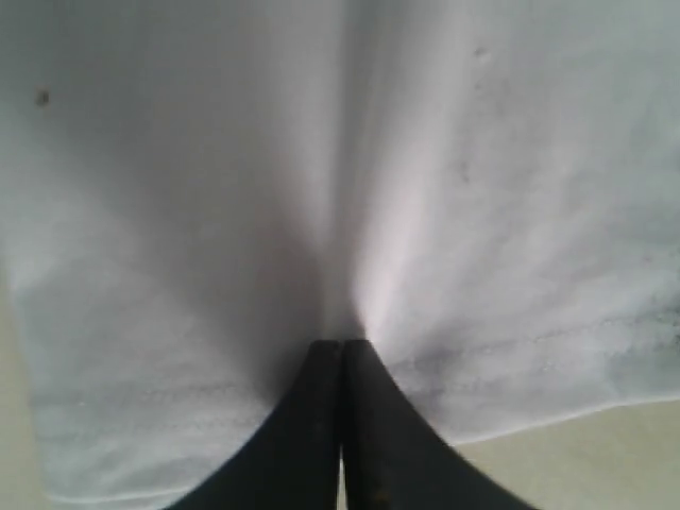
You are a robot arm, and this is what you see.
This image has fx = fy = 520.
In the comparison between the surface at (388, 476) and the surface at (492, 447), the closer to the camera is the surface at (388, 476).
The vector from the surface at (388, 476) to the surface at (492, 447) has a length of 7cm.
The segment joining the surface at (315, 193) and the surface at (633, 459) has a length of 10cm.
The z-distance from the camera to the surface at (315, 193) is 11cm.
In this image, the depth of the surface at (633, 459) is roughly 13cm.
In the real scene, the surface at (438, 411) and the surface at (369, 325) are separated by 3cm, point to point.
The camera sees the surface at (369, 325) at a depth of 12cm.
